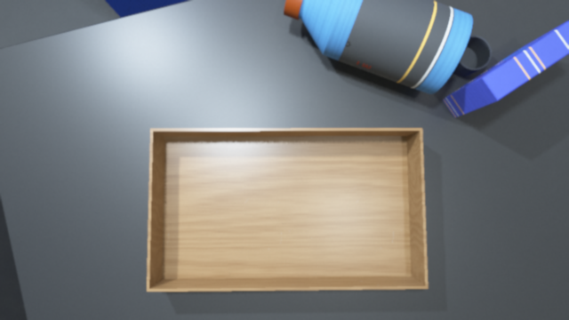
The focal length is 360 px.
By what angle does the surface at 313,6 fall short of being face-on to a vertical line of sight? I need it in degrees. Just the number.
46
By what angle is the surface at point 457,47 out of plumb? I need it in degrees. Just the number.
75
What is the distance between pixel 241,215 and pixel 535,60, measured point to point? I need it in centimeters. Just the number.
26.9
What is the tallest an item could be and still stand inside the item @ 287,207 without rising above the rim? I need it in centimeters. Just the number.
3.2
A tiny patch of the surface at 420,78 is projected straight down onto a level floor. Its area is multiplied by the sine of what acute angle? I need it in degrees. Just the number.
19
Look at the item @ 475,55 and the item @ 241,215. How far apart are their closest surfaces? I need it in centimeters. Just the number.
7.2
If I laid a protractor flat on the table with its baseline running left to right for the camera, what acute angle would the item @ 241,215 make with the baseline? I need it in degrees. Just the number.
0
